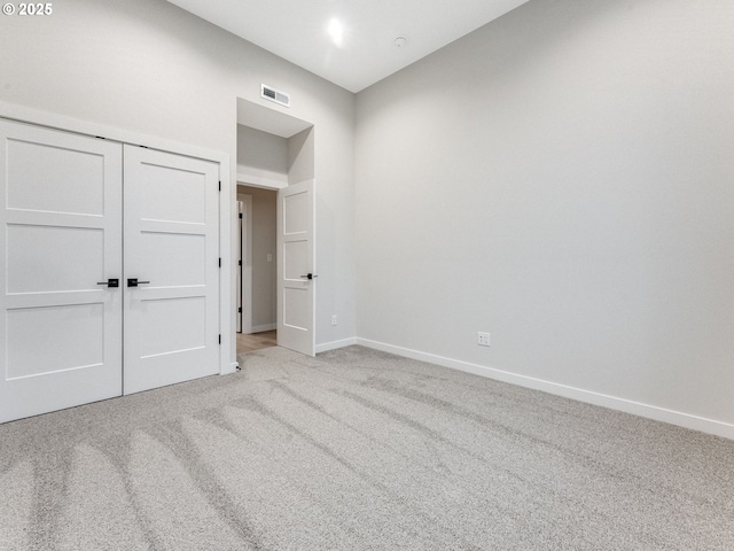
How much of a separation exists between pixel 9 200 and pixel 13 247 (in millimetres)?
322

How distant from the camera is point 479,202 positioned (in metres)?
3.27

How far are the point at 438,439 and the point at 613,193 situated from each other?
87.3 inches

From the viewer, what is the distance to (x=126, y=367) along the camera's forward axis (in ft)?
8.96

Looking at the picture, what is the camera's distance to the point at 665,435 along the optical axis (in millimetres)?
2127

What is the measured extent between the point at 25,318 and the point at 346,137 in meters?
3.72

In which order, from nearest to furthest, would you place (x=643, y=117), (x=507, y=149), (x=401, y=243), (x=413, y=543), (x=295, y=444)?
(x=413, y=543) → (x=295, y=444) → (x=643, y=117) → (x=507, y=149) → (x=401, y=243)

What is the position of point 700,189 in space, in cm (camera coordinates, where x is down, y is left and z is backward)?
(-56, -220, -218)

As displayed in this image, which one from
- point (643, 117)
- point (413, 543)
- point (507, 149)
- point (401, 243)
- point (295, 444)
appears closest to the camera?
point (413, 543)

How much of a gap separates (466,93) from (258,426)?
3.54 m

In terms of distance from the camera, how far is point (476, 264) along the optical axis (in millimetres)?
3311

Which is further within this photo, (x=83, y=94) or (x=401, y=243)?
(x=401, y=243)

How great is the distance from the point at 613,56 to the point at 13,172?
4408mm

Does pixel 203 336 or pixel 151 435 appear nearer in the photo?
pixel 151 435

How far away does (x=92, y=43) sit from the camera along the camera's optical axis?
101 inches

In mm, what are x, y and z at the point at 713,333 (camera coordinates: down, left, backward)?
(378, -2265, -2148)

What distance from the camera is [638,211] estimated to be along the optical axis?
94.2 inches

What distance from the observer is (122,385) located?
271 cm

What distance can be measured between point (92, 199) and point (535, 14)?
398 centimetres

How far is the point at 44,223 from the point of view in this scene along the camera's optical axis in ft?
7.77

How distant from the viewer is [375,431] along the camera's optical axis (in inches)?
84.8

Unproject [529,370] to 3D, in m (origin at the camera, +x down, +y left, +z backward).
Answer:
(0.85, -1.46, -2.97)

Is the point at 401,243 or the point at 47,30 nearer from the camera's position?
the point at 47,30
